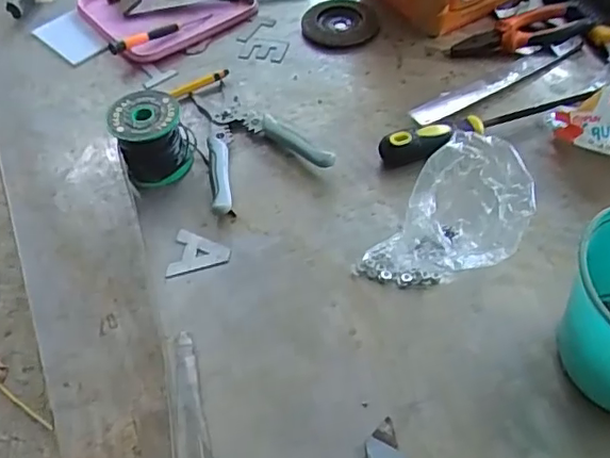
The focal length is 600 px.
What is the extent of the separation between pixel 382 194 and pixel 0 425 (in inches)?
42.19

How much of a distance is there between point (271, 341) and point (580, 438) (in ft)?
0.787

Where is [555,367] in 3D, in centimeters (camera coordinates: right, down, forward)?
(19.3, 10.7, 46.6)

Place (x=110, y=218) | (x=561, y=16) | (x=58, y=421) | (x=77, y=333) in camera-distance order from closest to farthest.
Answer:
(x=58, y=421) → (x=77, y=333) → (x=110, y=218) → (x=561, y=16)

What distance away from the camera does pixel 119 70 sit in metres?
0.726

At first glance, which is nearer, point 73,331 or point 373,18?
point 73,331

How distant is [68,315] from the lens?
52.1cm

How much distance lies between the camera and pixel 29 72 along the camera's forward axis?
2.497 ft

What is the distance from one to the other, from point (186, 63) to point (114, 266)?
306mm

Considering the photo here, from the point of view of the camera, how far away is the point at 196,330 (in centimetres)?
50.4

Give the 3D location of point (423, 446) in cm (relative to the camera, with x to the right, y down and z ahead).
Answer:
(8.4, 15.5, 43.1)

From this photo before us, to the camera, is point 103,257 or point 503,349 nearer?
point 503,349

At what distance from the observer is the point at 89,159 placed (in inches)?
24.95

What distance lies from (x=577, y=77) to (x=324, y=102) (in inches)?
11.42

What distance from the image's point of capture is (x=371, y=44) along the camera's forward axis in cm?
76.0

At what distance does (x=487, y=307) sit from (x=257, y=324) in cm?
19.2

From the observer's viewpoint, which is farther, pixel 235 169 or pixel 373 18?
pixel 373 18

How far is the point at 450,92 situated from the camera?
2.213 ft

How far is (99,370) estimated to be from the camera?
487 mm

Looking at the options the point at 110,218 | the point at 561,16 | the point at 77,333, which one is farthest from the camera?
the point at 561,16

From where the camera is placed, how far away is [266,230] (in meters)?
0.564

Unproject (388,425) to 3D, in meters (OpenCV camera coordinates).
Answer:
(0.061, 0.144, 0.442)

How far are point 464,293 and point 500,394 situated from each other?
9.0cm
